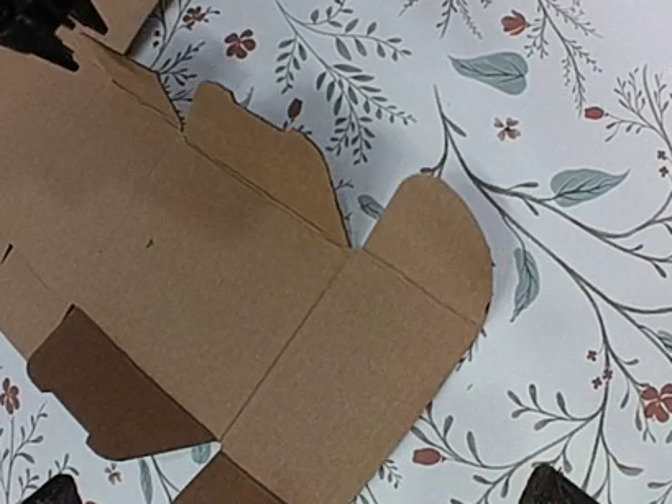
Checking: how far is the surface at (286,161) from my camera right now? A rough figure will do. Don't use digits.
Two hundred thirty-one millimetres.

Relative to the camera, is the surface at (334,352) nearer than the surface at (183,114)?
Yep.

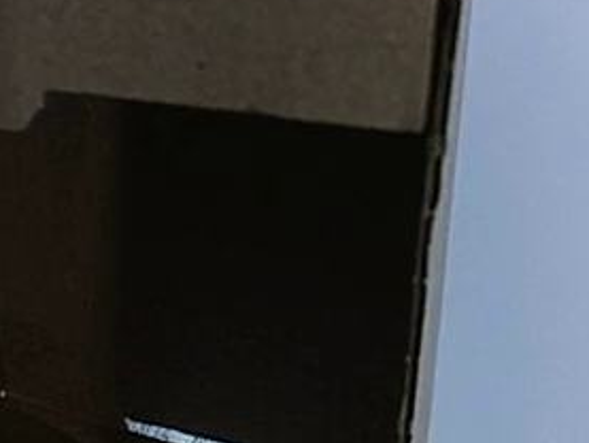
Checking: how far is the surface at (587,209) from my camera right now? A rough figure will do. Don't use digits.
Four hundred seventy-two millimetres.

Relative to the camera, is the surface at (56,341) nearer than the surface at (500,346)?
Yep.

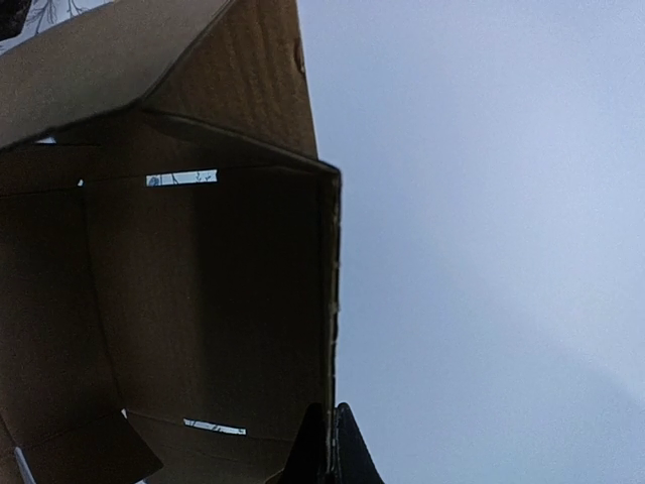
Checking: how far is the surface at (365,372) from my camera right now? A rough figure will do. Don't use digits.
Four hundred ninety-nine millimetres.

